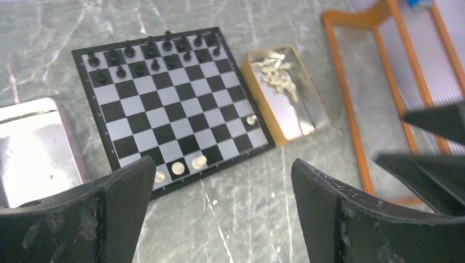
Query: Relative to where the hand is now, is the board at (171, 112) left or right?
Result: Left
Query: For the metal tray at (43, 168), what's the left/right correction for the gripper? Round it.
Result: 27cm left
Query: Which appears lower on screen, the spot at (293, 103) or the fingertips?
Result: The fingertips
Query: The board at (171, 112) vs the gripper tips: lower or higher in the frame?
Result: Higher
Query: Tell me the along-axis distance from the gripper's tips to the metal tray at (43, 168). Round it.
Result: 9cm
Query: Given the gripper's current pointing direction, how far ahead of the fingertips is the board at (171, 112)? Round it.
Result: 21cm
